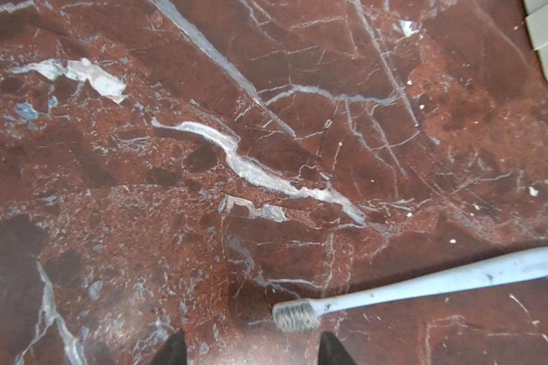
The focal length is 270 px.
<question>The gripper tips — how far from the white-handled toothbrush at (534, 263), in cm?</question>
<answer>17.6 cm</answer>
